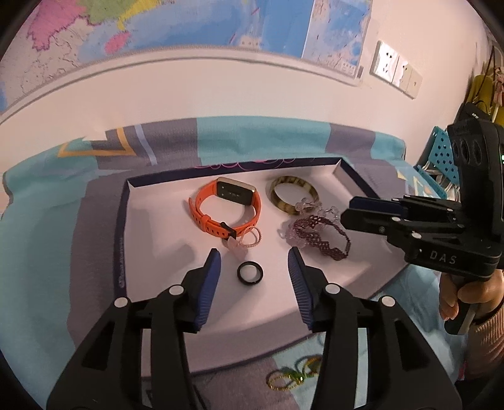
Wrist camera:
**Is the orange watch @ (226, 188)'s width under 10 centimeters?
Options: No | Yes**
Yes

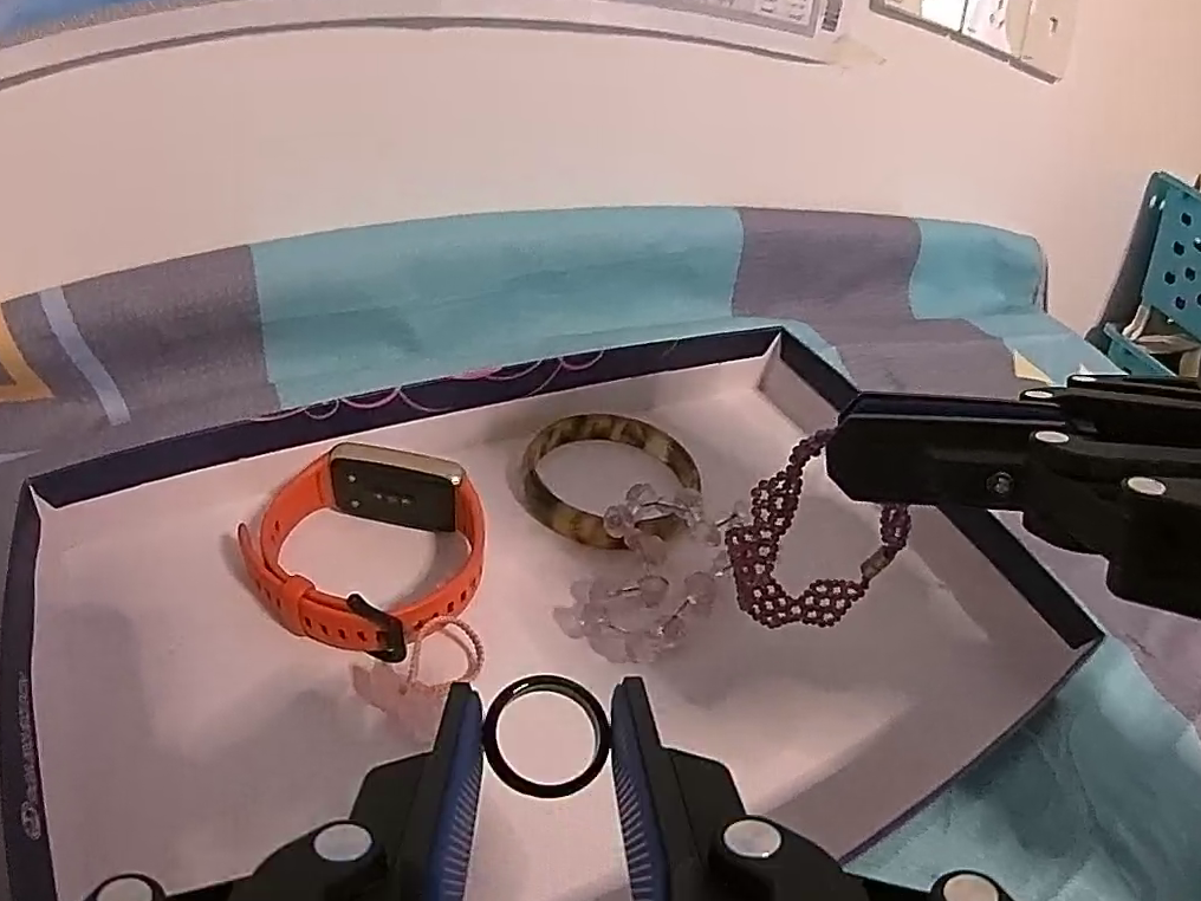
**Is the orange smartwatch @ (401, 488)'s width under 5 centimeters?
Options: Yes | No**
No

